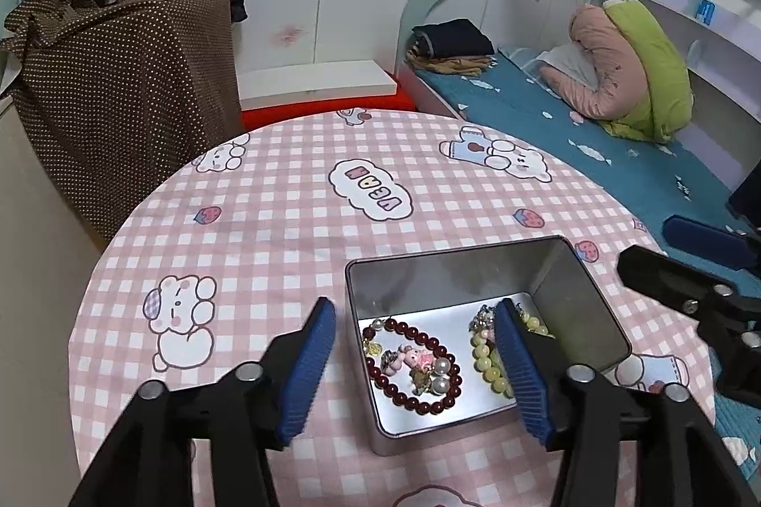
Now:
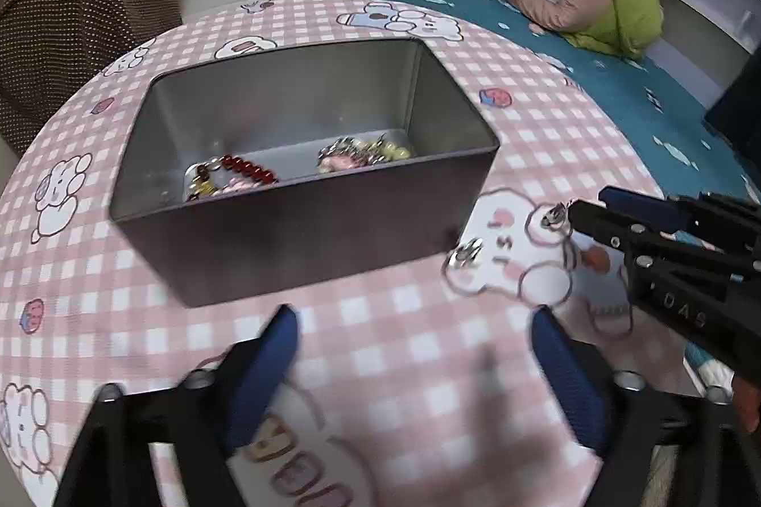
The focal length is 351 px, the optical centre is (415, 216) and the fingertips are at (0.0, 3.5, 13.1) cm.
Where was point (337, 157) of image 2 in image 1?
[488, 330]
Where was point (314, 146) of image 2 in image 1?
[463, 312]
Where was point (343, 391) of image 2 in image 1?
[508, 504]
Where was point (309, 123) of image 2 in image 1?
[456, 291]
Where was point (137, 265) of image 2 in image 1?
[316, 419]
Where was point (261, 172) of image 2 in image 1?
[427, 340]
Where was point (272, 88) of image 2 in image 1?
[434, 271]
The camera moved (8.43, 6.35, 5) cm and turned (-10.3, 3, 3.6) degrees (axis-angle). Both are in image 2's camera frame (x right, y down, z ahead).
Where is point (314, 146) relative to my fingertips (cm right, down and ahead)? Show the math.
Match in image 1: (463, 312)
Lens distortion: small
Corrected for the turn = (463, 312) rotated by (10.3, -3, -3.6) degrees = (447, 244)
Parallax in x = 447 - 314 = 133 px
Pixels from centre = 447 - 415 = 32 px
Depth = (focal length × move right - pixels from centre × move ahead) / parallax = (351 × 8.43 - 32 × 5) / 133 = (2958.93 - 160) / 133 = 2798.93 / 133 = 21.0 cm
Right of the camera ≈ -6.3 cm
Down from the camera ≈ -4.4 cm
From the fingertips = (right, down, depth) - fingertips = (-6.3, -4.4, 21.0) - (0.0, 3.5, 13.1) = (-6.3, -7.9, 7.9) cm
Between the fingers? no
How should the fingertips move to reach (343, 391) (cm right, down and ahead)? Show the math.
Match in image 1: (508, 504)
Lens distortion: too large to triangulate
Depth by eye ≈ 12.6 cm
Right of the camera ≈ -2.9 cm
Down from the camera ≈ 7.0 cm
From the fingertips = (right, down, depth) - fingertips = (-2.9, 7.0, 12.6) - (0.0, 3.5, 13.1) = (-2.9, 3.5, -0.5) cm
Between the fingers? no
